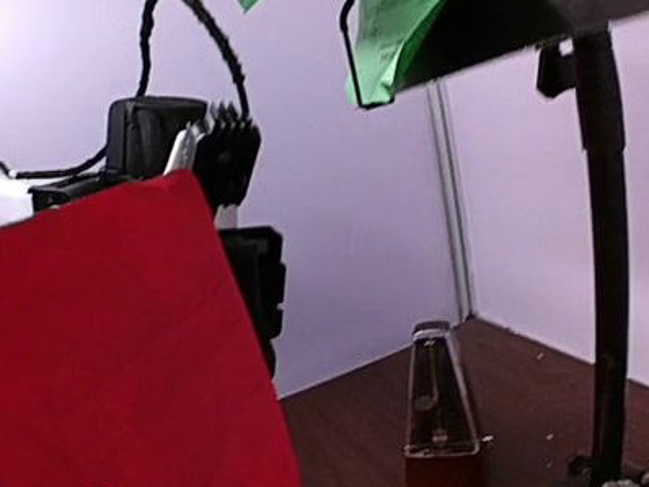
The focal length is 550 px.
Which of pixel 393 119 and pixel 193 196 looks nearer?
pixel 193 196

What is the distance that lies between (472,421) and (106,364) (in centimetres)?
46.8

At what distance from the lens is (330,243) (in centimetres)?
93.5

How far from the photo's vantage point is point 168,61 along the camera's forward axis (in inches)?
30.58

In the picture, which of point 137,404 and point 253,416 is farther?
point 253,416

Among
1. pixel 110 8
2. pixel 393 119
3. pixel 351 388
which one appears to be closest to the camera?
pixel 110 8

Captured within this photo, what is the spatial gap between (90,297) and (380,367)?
774 mm

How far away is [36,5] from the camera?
0.680m

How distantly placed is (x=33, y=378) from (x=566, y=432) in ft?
2.136

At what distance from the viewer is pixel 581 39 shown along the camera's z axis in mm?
218

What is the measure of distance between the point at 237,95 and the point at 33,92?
0.311m

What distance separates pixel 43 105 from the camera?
0.714 metres

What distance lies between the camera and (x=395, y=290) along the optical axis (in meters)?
1.005

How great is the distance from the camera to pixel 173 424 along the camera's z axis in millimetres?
186

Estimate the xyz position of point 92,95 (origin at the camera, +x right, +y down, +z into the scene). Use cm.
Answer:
(-33.9, -21.3, 74.0)

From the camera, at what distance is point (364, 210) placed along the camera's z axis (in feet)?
3.127

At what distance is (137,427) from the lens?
0.171 m

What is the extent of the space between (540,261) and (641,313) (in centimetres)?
20.5

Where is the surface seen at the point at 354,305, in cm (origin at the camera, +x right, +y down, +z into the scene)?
(5.3, 10.9, 97.5)

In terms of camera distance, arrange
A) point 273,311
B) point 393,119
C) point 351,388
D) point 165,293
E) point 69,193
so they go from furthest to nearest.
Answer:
point 393,119, point 351,388, point 69,193, point 273,311, point 165,293

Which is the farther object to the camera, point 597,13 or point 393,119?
point 393,119

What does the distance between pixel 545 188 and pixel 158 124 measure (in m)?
0.630

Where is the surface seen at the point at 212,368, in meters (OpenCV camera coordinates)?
(-0.045, 0.050, 0.216)
